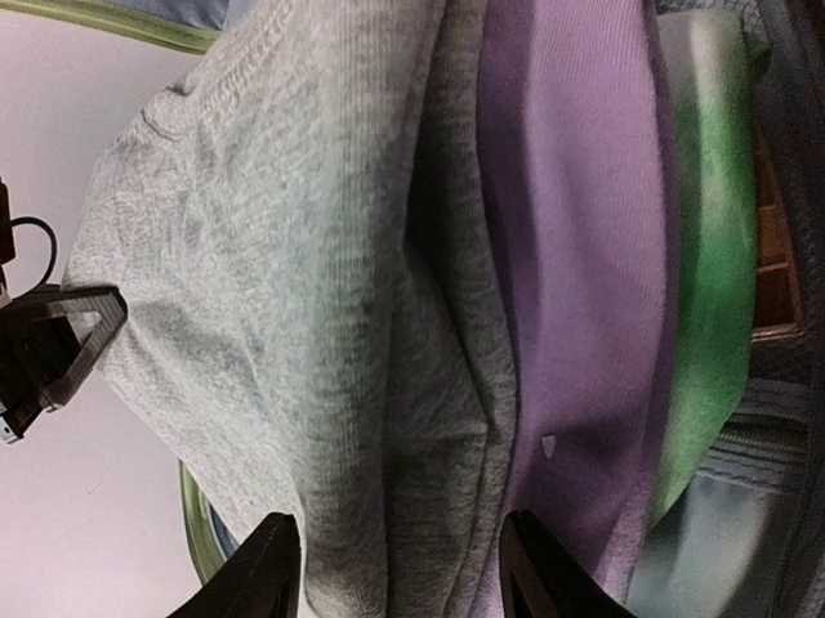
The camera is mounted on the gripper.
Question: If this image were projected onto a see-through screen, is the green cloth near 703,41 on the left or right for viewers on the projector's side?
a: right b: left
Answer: a

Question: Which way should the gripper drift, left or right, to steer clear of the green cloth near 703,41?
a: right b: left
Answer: b

